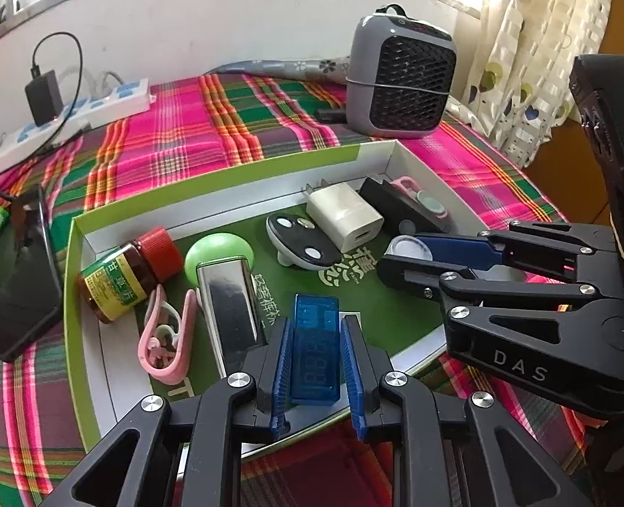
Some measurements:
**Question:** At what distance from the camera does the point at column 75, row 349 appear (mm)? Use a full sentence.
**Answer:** The range from the camera to the point at column 75, row 349 is 89 millimeters.

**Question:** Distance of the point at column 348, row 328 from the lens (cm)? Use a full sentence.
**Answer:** In this image, the depth of the point at column 348, row 328 is roughly 10.9 centimeters.

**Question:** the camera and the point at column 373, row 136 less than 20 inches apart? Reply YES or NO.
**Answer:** YES

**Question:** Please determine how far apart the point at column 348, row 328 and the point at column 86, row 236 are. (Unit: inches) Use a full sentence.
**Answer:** The estimated distance from the point at column 86, row 236 to the point at column 348, row 328 is 6.3 inches.

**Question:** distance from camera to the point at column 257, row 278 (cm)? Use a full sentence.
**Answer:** The range from the camera to the point at column 257, row 278 is 15.7 centimeters.

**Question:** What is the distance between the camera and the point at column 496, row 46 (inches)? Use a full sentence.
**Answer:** The point at column 496, row 46 is at a depth of 13.6 inches.

